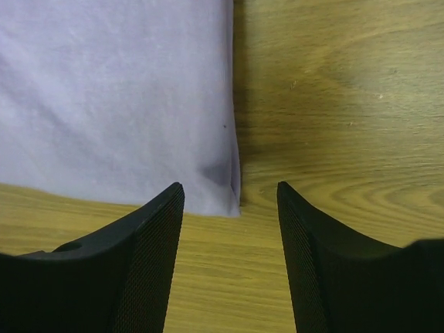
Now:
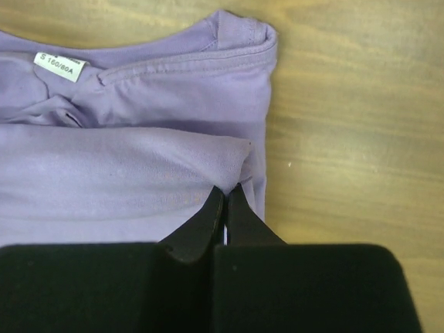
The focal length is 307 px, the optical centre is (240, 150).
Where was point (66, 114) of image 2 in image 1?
out of view
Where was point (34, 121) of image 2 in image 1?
out of view
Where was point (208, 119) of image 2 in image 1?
out of view
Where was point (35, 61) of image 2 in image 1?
out of view
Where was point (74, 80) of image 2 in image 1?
out of view
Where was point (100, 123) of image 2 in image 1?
out of view
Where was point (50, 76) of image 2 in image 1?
out of view
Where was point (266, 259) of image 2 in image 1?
on the gripper
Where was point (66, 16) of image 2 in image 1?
out of view
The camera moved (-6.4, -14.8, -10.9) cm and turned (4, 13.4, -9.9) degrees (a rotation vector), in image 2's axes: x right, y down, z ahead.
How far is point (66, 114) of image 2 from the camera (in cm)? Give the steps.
Match in image 1: out of view, so can't triangulate
Depth ≈ 18.8 cm
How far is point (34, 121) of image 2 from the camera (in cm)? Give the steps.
Match in image 1: out of view, so can't triangulate
Depth ≈ 19.2 cm
